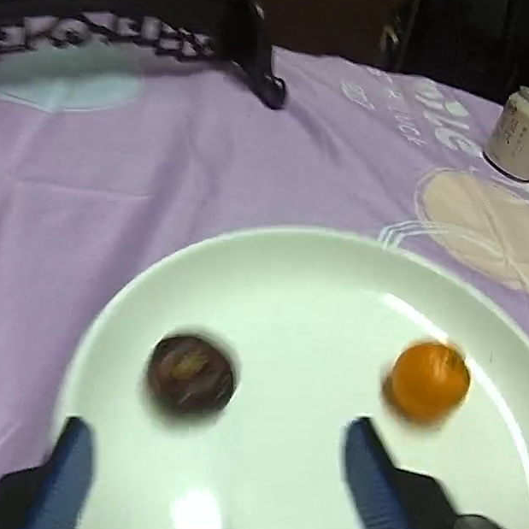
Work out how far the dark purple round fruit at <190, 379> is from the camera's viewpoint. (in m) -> 0.217 meters
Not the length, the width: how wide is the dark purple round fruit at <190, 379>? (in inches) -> 1.5 inches
